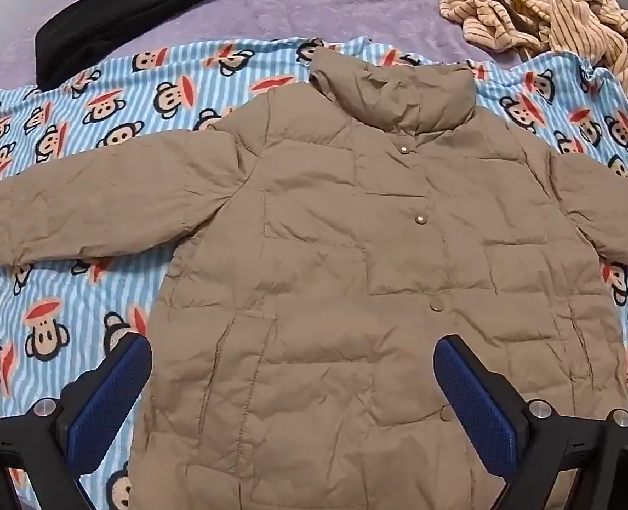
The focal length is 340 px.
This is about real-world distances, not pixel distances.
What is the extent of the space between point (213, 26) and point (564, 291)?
0.71 metres

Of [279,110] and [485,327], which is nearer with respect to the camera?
[485,327]

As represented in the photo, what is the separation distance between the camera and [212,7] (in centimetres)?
54.3

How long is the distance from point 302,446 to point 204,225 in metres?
0.23

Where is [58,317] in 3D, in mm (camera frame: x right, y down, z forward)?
(-292, 77, 305)

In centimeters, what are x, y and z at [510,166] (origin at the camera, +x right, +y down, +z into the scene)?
(26.6, -11.4, 38.8)

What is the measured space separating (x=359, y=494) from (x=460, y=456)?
9.4cm

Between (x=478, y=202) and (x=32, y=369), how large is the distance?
0.58 meters

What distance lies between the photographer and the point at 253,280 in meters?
0.31

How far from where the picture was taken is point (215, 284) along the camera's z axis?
12.24 inches

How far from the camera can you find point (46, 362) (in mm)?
284

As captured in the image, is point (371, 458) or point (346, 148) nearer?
point (371, 458)

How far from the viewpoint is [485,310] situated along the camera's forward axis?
1.003 feet

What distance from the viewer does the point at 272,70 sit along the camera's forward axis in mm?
453

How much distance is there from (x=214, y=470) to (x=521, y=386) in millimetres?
297

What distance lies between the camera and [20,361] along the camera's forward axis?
278mm

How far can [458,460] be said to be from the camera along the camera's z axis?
0.24 meters

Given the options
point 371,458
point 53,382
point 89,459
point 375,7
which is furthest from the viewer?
point 375,7

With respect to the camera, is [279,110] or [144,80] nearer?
[279,110]

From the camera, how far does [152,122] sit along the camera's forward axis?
1.352ft

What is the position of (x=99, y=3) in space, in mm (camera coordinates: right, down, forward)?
(-480, -573, 490)

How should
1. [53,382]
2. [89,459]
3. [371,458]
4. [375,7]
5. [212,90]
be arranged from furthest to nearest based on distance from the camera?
1. [375,7]
2. [212,90]
3. [53,382]
4. [371,458]
5. [89,459]

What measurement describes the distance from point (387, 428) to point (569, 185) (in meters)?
0.40
